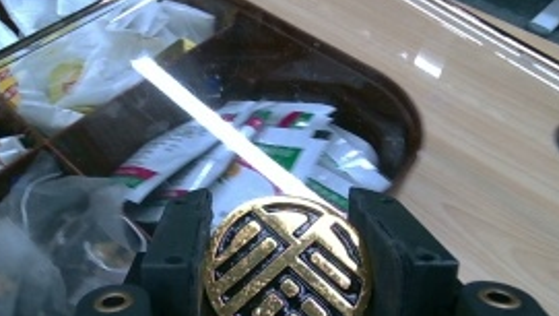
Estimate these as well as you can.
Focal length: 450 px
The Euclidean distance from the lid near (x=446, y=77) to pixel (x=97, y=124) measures 23.0 centimetres.
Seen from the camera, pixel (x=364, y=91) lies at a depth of 22.6 centimetres.
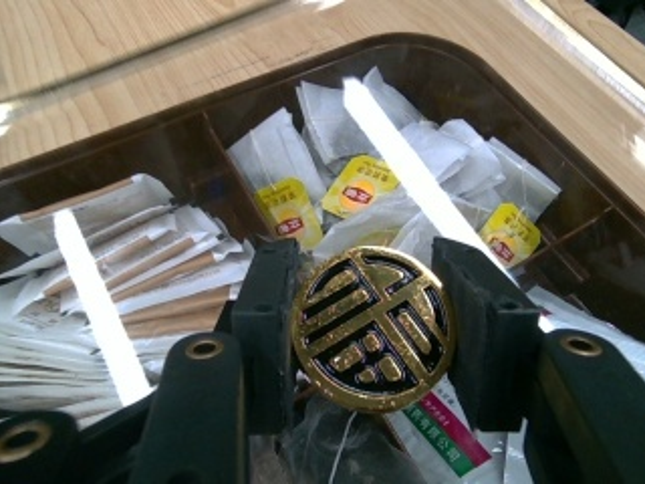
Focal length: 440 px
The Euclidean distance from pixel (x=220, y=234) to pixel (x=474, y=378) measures 13.5 centimetres.
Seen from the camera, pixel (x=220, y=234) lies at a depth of 18.9 centimetres.
